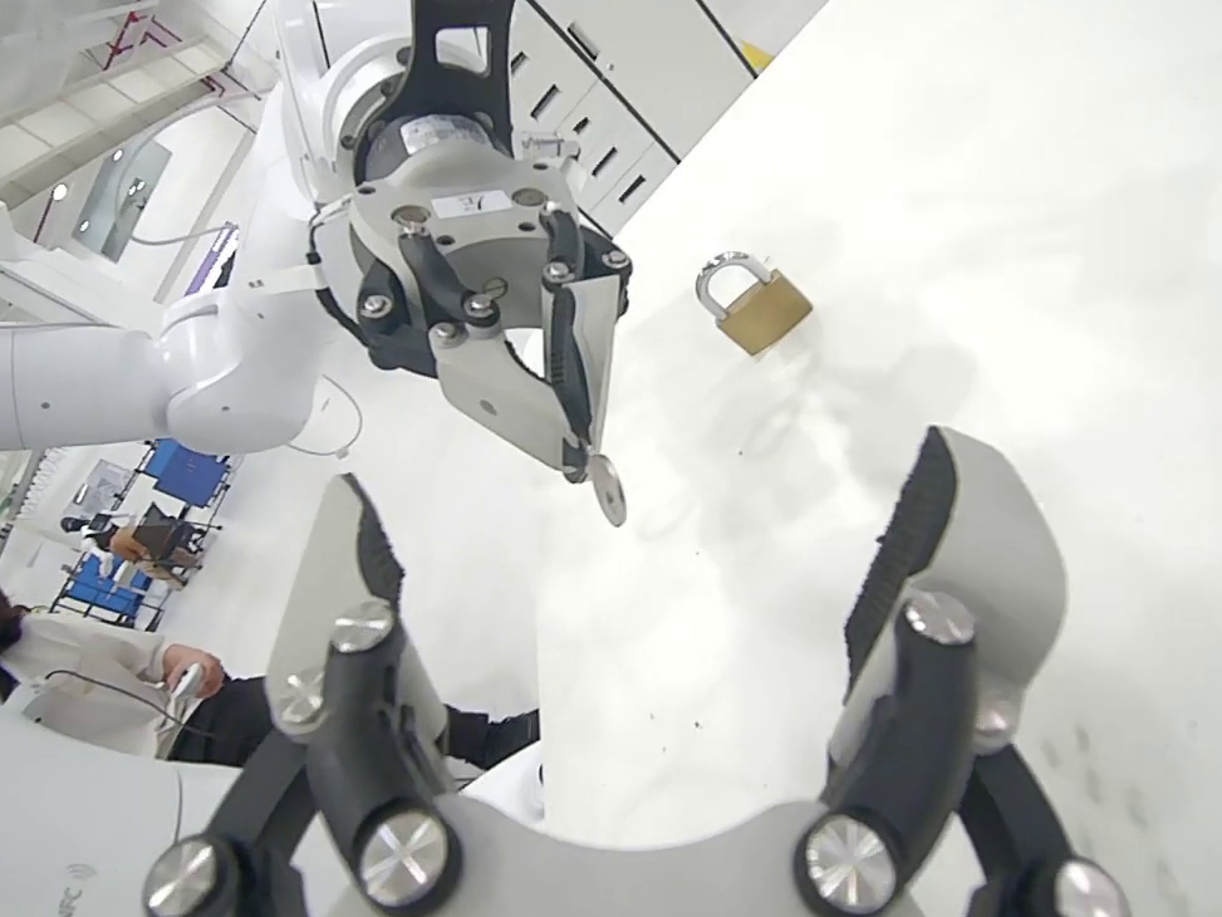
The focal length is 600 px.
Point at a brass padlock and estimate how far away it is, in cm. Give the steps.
Location: (766, 309)
Edge pixels: (718, 328), (776, 270)
Size in pixels = √((776 − 718)² + (328 − 270)²) = 82 px
Physical size ≈ 4.3 cm
Depth = focal length × physical size ÷ size in pixels = 600 × 4.3 ÷ 82 = 31.5 cm
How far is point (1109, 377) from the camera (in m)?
0.204
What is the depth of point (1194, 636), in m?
0.155
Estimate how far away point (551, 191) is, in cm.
20.4
